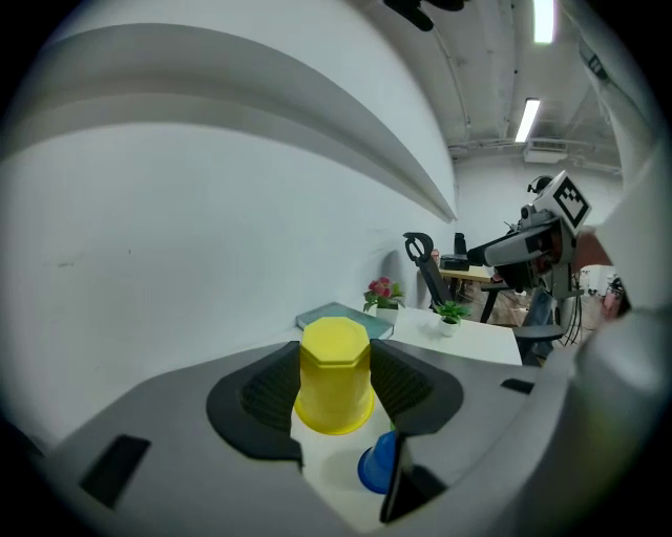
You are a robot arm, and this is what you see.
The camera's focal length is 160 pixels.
how about the surface at column 308, row 174, is it farther than 100cm from the camera
(Y/N) N
how about the upturned yellow plastic cup at column 334, row 372, is it farther than 6cm from the camera
(Y/N) Y
how about the surface at column 358, row 195, is it farther than 100cm from the camera
(Y/N) N
how about the surface at column 406, row 168, is it farther than 50cm from the camera
(Y/N) Y
how about the surface at column 326, row 345, is it farther than 6cm from the camera
(Y/N) Y
how about the surface at column 224, row 159, is it farther than 51cm from the camera
(Y/N) N
Is the surface at column 295, row 133 nearer to the camera than the surface at column 434, row 159, or the other way round? The surface at column 295, row 133
